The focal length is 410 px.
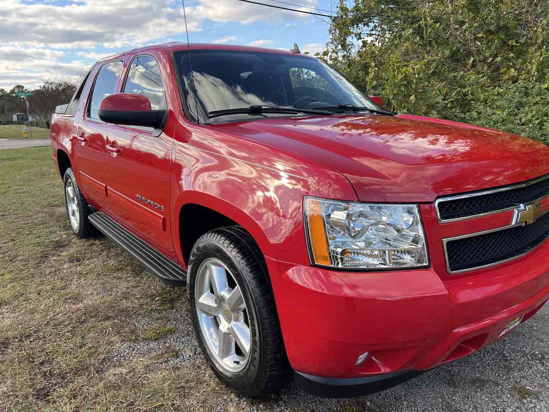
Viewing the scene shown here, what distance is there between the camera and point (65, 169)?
4.93 m

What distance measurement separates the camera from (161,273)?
8.58ft

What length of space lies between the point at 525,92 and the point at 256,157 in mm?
6055

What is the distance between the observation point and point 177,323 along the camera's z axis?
2.82 metres

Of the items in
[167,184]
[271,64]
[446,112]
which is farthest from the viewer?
[446,112]

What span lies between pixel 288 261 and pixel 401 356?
56 cm

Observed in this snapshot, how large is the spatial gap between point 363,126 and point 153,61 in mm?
1569

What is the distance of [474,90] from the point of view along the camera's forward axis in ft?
22.5

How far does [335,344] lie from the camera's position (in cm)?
152

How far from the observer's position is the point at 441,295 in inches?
59.1

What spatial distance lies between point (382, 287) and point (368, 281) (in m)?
0.05

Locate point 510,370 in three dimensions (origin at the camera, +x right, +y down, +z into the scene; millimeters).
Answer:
(1302, 908, 2287)

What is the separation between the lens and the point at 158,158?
8.25 feet

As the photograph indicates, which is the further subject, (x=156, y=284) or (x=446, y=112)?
(x=446, y=112)

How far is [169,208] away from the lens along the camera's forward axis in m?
2.45

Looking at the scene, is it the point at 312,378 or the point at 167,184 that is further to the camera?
the point at 167,184

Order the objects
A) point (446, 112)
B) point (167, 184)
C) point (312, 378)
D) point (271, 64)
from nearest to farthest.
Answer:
point (312, 378)
point (167, 184)
point (271, 64)
point (446, 112)

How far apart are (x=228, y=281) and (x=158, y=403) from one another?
27.0 inches

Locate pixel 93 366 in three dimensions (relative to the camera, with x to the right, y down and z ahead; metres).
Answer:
(-1.02, 0.91, 2.34)

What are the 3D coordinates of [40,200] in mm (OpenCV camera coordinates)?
(-3763, -85, 6676)

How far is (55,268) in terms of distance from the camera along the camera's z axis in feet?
12.5

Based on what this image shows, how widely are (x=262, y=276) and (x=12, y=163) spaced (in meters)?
13.3

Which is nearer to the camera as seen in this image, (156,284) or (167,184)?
(167,184)
